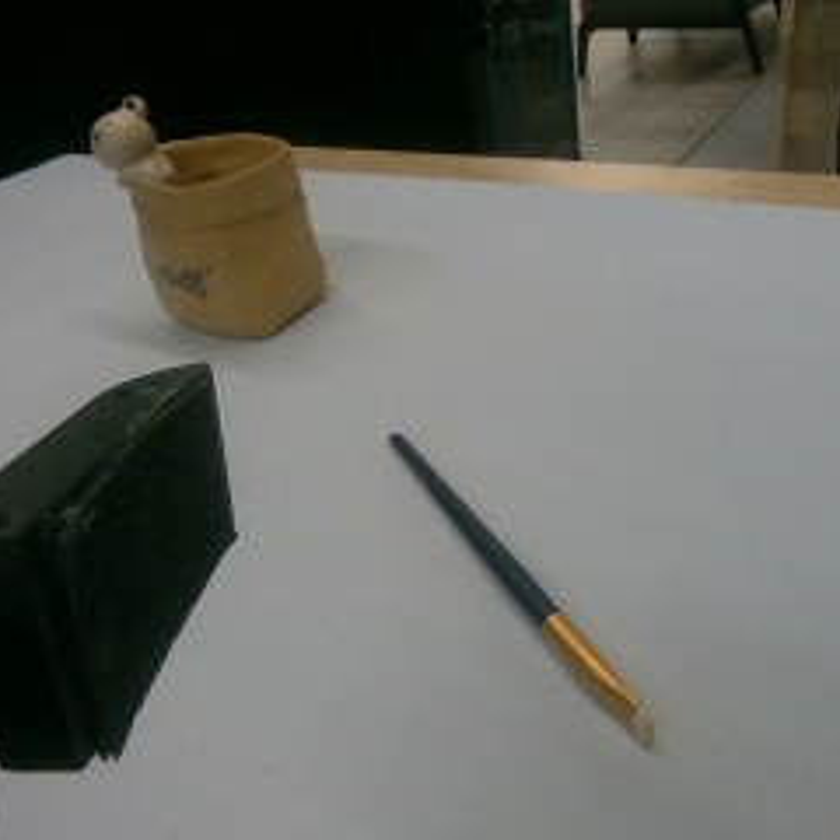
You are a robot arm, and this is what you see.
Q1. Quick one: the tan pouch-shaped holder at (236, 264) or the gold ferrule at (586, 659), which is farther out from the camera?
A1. tan pouch-shaped holder

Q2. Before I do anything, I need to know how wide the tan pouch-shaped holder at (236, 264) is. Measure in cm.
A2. 7.5

